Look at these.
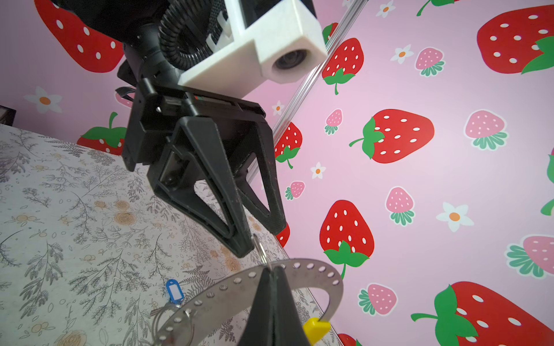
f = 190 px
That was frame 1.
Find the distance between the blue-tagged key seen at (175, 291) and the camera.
35.6 cm
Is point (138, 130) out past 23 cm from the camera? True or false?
false
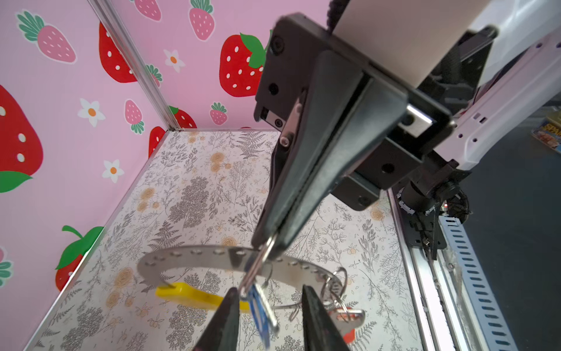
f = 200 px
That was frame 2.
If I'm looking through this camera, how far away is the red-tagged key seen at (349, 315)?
18.2 cm
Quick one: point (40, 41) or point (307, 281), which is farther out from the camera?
point (40, 41)
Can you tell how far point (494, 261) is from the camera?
37.4 cm
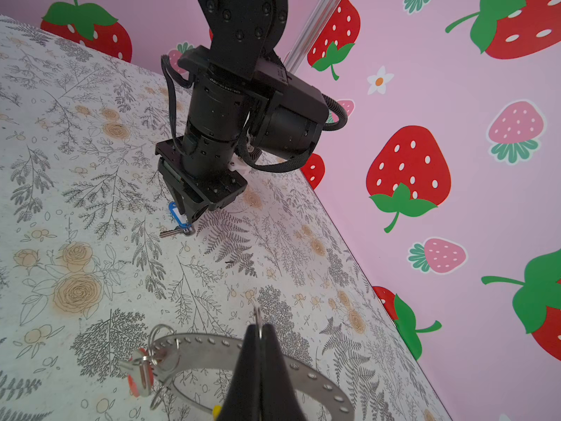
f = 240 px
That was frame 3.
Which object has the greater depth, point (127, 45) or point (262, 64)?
point (127, 45)
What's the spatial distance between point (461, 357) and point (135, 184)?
64.2 cm
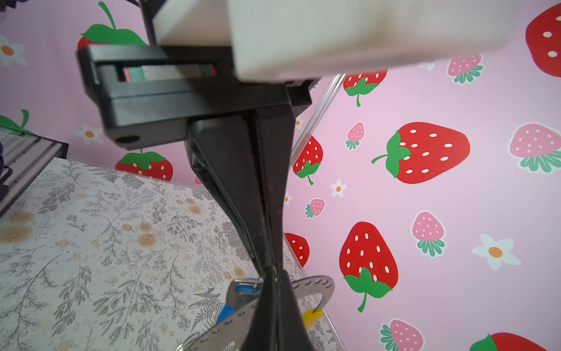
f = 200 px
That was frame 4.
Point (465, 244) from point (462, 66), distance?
41.9 cm
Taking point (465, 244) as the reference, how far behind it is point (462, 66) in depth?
8.7 cm
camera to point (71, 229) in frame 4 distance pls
40.0 cm
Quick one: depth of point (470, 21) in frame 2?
7.6 cm
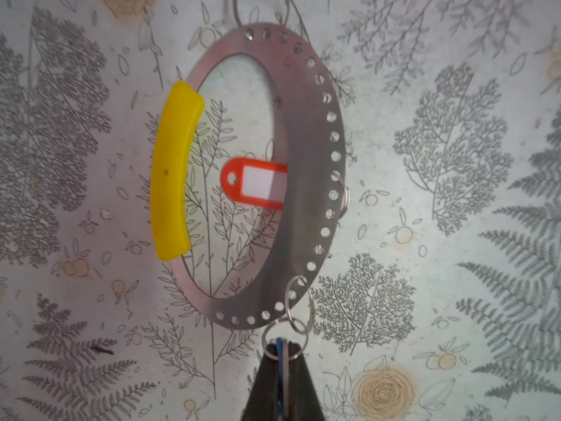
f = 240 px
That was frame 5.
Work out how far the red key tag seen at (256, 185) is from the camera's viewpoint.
12.6 cm
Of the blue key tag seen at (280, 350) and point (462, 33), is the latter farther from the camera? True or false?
true
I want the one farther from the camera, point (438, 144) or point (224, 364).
point (224, 364)
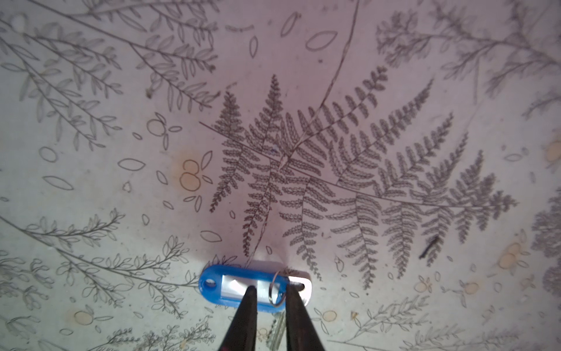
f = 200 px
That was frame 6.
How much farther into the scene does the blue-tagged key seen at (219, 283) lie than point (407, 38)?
2.3 cm
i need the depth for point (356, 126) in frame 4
71.0 cm
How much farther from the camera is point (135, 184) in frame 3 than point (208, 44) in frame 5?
21.7 cm
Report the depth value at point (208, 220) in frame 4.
63.8 cm
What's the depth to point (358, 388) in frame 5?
14.4 cm
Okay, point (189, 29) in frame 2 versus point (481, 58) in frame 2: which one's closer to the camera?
point (481, 58) in frame 2
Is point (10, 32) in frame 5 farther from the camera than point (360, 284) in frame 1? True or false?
false
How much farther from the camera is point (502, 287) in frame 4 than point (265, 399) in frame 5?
31.1 cm
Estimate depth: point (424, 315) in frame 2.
34.5 cm
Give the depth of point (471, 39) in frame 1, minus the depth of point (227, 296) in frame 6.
42.4 cm
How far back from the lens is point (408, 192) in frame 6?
9.8 cm
